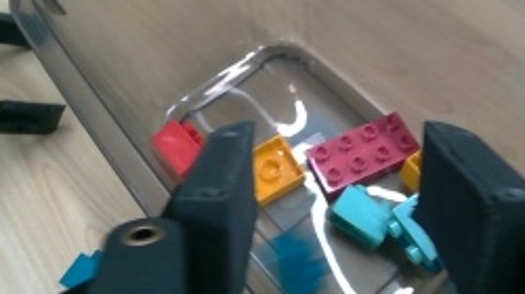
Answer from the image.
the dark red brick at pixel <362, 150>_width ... 3 cm
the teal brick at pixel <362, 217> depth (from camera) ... 25 cm
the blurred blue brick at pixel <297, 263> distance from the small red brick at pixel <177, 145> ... 9 cm
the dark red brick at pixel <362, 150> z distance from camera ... 27 cm
